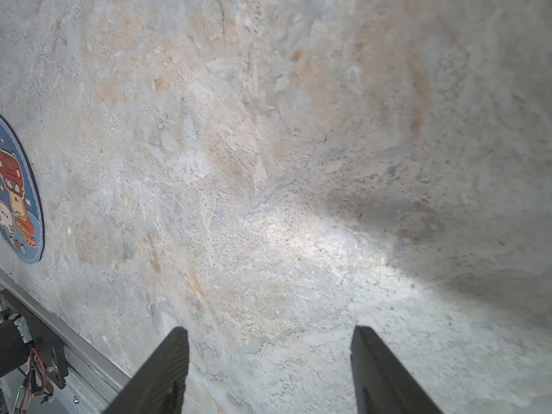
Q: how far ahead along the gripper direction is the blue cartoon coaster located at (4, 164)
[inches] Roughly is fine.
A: The forward distance from the fingertips along the tool axis to the blue cartoon coaster is 10 inches.
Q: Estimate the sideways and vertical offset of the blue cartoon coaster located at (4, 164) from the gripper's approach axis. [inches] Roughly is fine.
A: To center the blue cartoon coaster located at (4, 164) on the tool axis, the gripper moves 13 inches to the left and 2 inches down.
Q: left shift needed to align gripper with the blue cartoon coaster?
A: yep
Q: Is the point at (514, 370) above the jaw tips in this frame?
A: Nope.
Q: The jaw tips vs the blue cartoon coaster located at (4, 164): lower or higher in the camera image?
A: In the camera image, the jaw tips appear lower than the blue cartoon coaster located at (4, 164).
